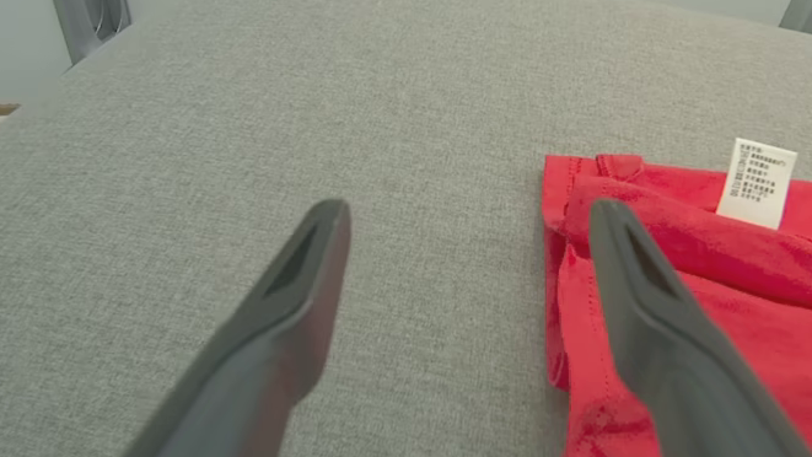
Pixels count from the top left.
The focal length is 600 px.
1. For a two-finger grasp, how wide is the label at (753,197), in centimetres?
roughly 2.4 cm
